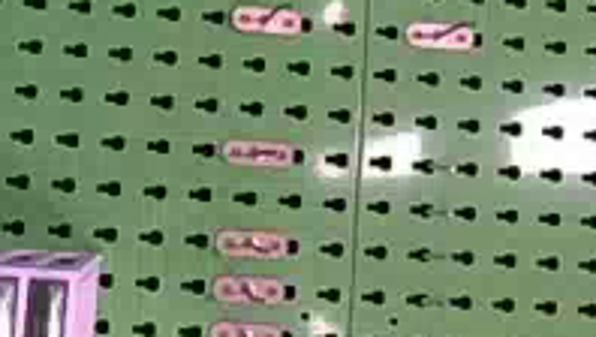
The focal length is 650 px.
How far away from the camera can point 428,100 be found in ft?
2.488

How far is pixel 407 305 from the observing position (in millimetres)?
749

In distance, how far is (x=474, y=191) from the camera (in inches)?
30.14

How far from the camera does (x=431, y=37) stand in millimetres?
759

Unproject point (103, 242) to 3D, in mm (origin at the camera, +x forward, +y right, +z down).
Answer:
(688, -211, 80)

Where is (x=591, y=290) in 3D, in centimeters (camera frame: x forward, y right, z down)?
(78.9, 32.8, 13.7)

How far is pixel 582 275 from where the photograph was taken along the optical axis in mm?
787

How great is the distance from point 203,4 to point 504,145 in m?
0.378

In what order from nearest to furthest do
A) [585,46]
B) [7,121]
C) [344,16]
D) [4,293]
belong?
[4,293] < [7,121] < [344,16] < [585,46]

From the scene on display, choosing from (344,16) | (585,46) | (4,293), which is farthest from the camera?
(585,46)

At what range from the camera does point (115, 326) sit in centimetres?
69.0

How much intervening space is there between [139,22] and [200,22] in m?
0.067

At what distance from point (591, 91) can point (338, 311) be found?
1.296 feet

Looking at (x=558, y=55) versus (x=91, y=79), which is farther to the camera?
(x=558, y=55)

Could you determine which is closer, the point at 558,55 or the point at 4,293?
the point at 4,293

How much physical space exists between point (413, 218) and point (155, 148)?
0.988ft

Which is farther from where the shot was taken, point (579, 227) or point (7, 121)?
point (579, 227)

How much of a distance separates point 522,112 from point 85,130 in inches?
19.49

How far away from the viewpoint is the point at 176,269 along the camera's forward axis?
70.3 cm

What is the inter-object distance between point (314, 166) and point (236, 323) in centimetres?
19.2

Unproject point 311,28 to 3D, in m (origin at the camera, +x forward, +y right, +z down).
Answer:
(0.736, 0.014, -0.159)

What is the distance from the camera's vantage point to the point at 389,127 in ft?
2.457

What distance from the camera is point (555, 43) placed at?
79.0 centimetres
